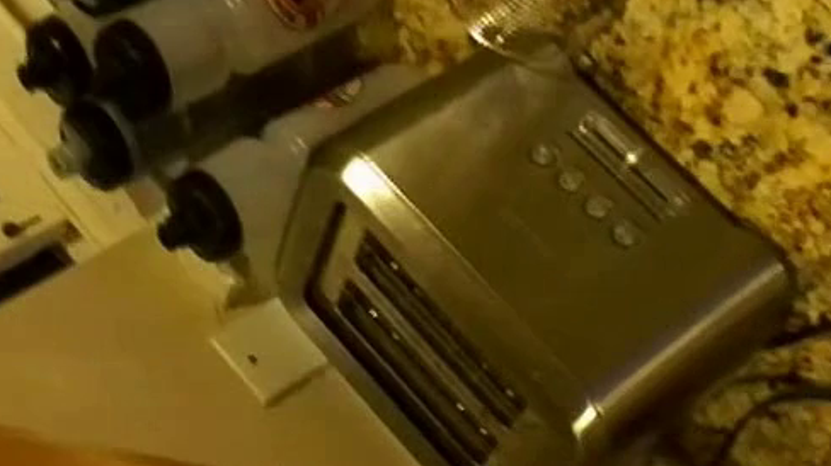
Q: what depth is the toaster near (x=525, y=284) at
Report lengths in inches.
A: 27.8 inches.
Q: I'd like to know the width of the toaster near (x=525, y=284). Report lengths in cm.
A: 24.3 centimetres.
